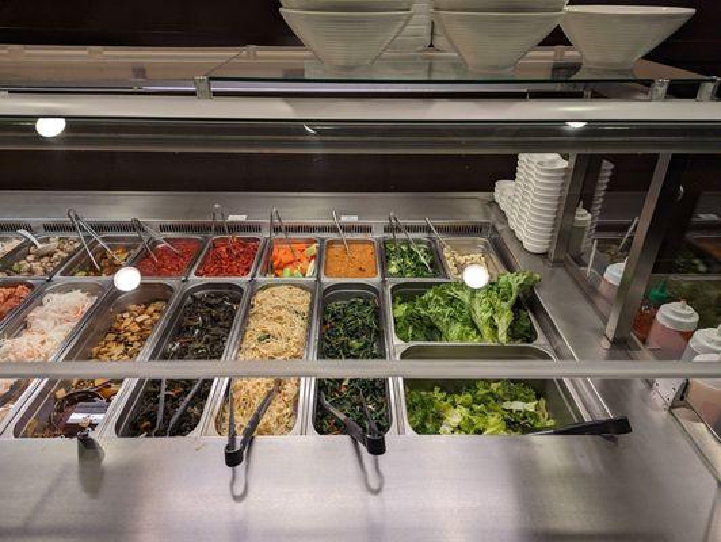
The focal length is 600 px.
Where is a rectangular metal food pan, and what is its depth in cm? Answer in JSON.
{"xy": [496, 352], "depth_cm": 141.0}
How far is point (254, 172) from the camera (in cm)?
211.0
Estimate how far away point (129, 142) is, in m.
0.900
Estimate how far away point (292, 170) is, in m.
2.110
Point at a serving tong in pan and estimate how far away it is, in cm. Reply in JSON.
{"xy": [591, 427], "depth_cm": 112.7}
